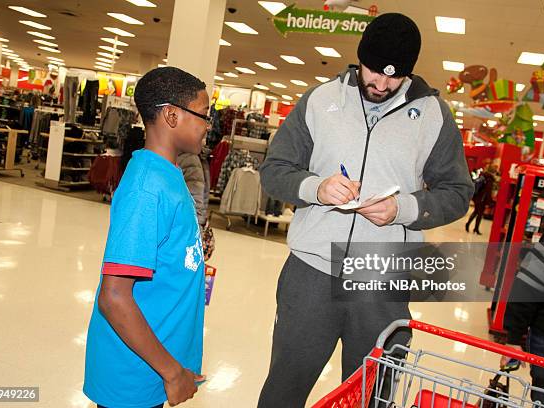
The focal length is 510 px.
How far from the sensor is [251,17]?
36.0 ft

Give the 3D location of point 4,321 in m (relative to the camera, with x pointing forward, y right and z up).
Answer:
(3.45, -1.81, -0.79)

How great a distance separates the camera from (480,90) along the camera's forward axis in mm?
9789

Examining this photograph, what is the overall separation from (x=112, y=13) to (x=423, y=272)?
42.8ft

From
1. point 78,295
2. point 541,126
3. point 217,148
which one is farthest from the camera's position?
point 541,126

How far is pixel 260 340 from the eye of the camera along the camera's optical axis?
154 inches

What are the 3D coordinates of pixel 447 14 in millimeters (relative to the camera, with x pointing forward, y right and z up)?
(8726, 3017, 3258)

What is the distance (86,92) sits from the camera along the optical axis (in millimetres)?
10805

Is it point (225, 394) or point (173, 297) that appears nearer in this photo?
point (173, 297)

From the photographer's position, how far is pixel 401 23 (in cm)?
148

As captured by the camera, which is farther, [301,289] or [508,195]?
[508,195]

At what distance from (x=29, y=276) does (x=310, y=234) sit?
11.9ft

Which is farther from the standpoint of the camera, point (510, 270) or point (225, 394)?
point (510, 270)

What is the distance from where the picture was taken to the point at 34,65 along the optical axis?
3306cm

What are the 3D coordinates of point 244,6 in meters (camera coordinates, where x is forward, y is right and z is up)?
(10.07, -0.54, 3.91)

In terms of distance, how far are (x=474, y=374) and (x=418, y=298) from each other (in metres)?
2.78

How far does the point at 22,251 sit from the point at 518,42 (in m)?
9.38

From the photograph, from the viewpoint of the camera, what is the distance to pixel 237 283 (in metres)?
5.36

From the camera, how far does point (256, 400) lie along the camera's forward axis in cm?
297

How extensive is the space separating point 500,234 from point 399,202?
5520mm

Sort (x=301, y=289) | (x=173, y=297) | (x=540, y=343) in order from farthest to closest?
(x=540, y=343) → (x=301, y=289) → (x=173, y=297)

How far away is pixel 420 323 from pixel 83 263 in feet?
14.3

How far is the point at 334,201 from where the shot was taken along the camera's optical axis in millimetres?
1419
